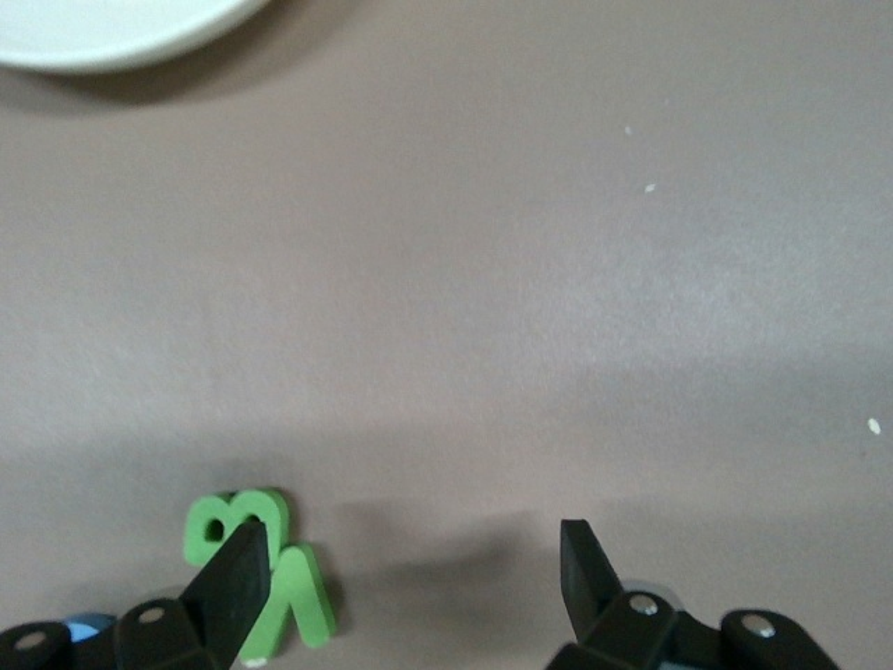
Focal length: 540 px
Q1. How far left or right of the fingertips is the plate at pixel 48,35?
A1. 0.127 metres to the left

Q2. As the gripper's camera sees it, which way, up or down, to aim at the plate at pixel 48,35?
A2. up

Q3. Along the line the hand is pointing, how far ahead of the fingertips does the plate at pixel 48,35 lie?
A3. 0.041 metres

